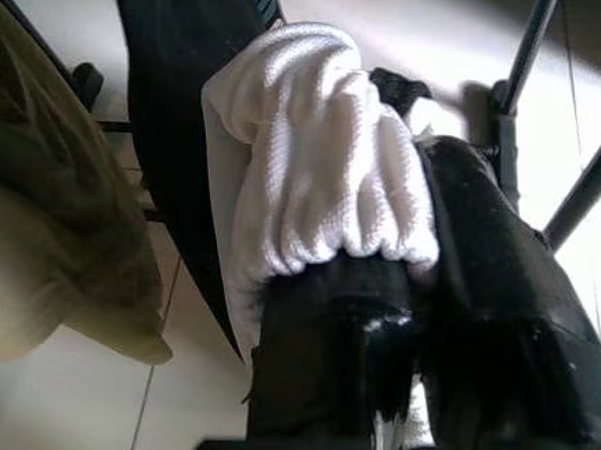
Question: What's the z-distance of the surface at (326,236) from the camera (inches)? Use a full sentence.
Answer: From the viewpoint of this photo, the surface at (326,236) is 2.4 in away.

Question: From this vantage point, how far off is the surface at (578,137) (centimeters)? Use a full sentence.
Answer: The surface at (578,137) appears at a camera distance of 84.9 cm.

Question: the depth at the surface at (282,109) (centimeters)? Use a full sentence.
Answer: The surface at (282,109) is at a depth of 7.6 cm.

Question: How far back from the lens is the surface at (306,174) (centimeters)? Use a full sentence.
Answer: In this image, the depth of the surface at (306,174) is roughly 6.7 cm.

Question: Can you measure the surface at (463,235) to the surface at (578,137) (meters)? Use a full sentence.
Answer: The estimated distance from the surface at (578,137) to the surface at (463,235) is 0.900 m.

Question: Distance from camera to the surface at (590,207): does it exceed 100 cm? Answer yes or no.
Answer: No.

